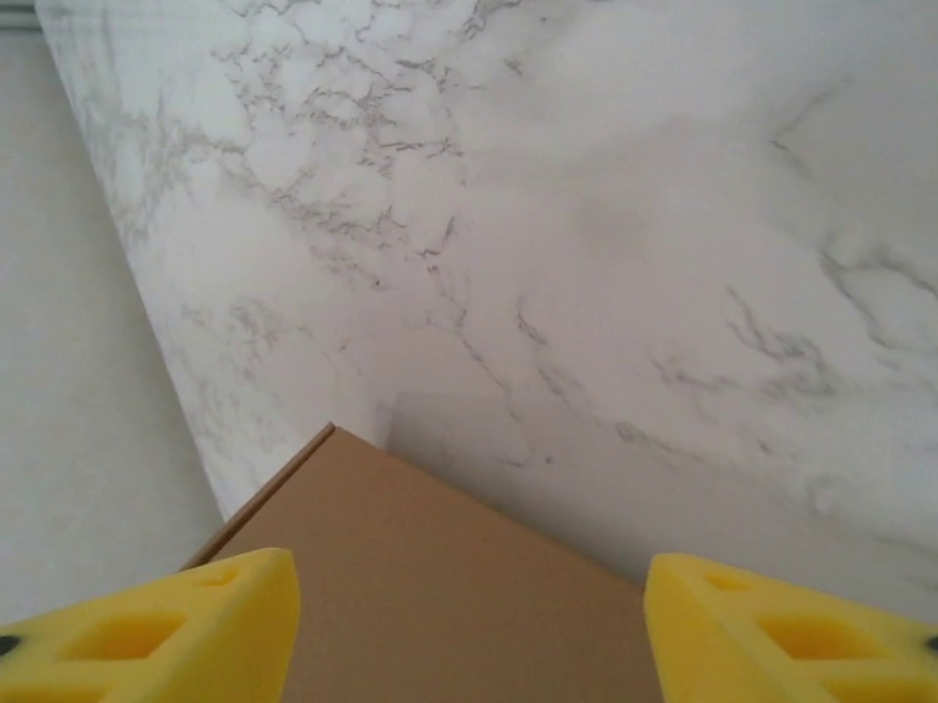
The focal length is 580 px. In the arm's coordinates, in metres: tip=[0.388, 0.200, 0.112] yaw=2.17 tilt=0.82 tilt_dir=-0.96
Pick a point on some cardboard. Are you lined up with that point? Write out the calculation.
Cardboard: at (437, 599)
Spot straight below the gripper: (746, 385)
Offset right in the picture ≈ -0.072 m
Offset up in the picture ≈ -0.101 m
Picture right, in the arm's axes = (cos(yaw), sin(yaw)) = (cos(2.17), sin(2.17)) = (-0.564, 0.826)
Picture up, in the arm's axes = (-sin(yaw), cos(yaw)) = (-0.826, -0.564)
Move = offset right × picture right + offset up × picture up = -0.072 × (-0.564, 0.826) + (-0.101) × (-0.826, -0.564) = (0.124, -0.003) m
Target = tip + move = (0.388, 0.200) + (0.124, -0.003) = (0.512, 0.197) m
Length of the move = √(0.124² + (-0.003)²) = 0.124 m
Lined up (within 0.02 m)? 0.124 ≥ 0.02, so no
